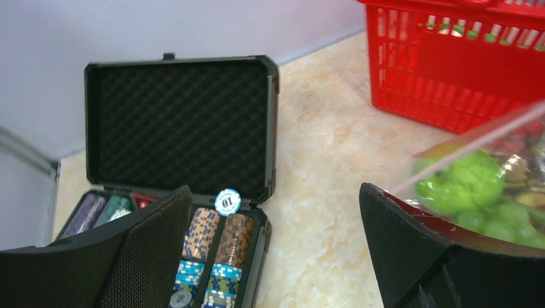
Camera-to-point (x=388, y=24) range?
36.5 centimetres
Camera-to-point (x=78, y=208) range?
45.0 centimetres
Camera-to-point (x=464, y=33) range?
31.7 centimetres
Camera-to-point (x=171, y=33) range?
54.7 centimetres
